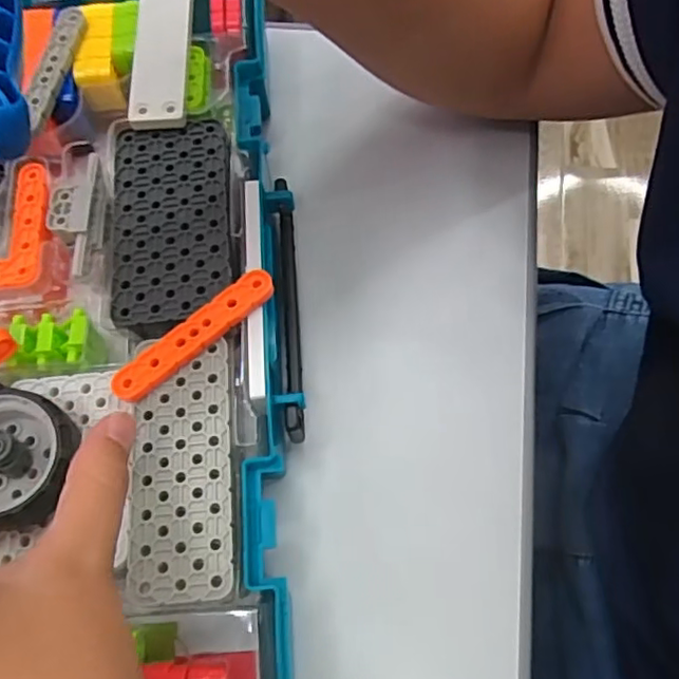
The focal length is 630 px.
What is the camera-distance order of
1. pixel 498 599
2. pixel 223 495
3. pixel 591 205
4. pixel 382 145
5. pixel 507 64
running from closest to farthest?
pixel 223 495 → pixel 498 599 → pixel 507 64 → pixel 382 145 → pixel 591 205

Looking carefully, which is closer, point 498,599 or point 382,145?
point 498,599

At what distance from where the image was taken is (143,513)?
22.6 centimetres

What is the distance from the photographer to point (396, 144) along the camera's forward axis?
1.115 feet

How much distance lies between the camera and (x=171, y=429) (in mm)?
239

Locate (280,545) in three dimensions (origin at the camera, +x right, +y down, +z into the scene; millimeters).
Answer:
(-25, 86, 257)

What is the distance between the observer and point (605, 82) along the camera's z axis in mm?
275

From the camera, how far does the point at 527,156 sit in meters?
0.325

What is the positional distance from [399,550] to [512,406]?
3.16 inches

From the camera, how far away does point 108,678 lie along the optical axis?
0.146m

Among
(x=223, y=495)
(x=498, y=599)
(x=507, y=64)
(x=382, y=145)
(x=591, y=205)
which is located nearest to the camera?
(x=223, y=495)

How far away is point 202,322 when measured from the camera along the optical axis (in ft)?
0.818

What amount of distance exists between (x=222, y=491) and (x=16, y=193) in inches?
6.64

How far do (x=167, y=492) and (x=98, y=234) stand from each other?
12.7 centimetres

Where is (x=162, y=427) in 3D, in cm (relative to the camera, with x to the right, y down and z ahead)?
(-6.8, 3.4, 24.0)

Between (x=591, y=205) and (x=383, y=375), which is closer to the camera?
(x=383, y=375)

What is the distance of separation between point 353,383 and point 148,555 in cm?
11.5

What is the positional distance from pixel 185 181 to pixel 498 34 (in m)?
0.146

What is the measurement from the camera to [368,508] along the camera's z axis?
0.263 meters

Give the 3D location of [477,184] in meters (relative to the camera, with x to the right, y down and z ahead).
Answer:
(0.070, -0.078, 0.324)

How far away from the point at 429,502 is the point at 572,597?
0.176 m

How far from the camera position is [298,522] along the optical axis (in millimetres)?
260

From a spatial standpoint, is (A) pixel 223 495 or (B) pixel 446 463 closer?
(A) pixel 223 495
